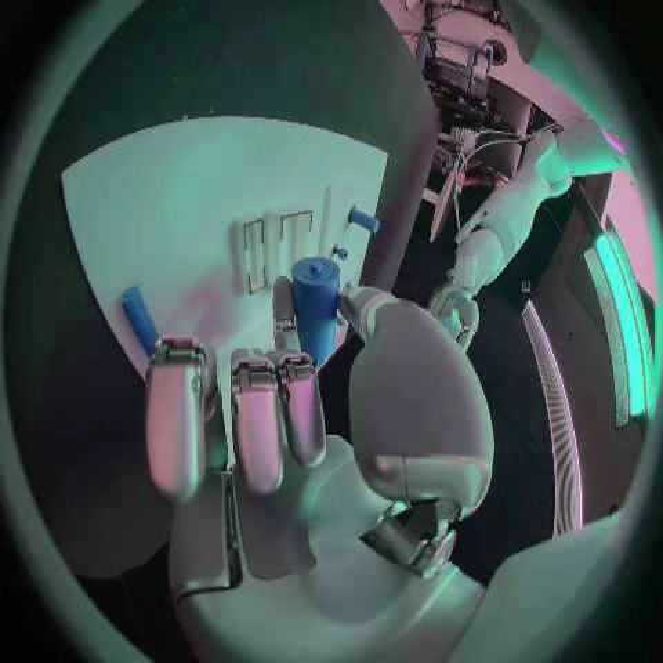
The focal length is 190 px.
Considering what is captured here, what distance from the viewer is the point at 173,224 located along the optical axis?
0.297 ft

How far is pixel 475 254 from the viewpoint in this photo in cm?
27.8

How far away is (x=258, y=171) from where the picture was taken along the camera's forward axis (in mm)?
125

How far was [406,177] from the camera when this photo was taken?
1.251ft

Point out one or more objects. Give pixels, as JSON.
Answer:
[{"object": "short blue cylindrical peg", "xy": [316, 305]}]

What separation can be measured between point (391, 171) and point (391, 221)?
126mm

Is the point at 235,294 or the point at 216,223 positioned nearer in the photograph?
the point at 216,223

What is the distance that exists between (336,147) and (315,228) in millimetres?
84

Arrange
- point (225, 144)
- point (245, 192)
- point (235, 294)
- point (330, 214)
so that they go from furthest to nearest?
point (330, 214)
point (235, 294)
point (245, 192)
point (225, 144)

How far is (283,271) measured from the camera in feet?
0.610

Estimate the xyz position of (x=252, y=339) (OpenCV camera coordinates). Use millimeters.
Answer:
(-90, 9, 207)

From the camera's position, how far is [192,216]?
100mm

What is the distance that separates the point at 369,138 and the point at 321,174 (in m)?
0.112

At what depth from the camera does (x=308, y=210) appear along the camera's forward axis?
19.2cm

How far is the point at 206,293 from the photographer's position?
13.6 centimetres

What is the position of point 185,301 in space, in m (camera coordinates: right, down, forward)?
(-0.114, -0.018, 0.122)

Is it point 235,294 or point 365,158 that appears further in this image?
point 365,158

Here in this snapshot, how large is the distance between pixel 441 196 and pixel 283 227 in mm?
1639
